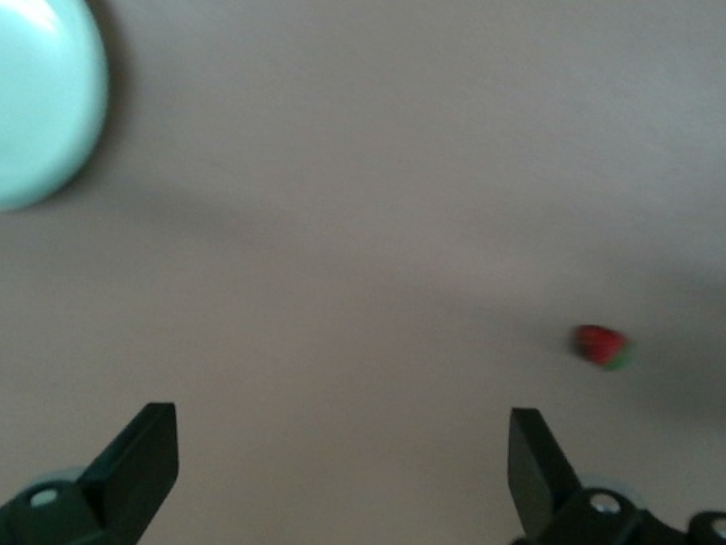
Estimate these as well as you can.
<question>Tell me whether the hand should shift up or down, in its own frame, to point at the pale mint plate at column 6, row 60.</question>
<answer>up</answer>
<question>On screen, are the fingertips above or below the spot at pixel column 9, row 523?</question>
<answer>above</answer>
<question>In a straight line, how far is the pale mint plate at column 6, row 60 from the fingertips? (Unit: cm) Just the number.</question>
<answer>38.1</answer>
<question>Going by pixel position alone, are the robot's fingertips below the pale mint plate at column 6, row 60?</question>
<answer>yes</answer>
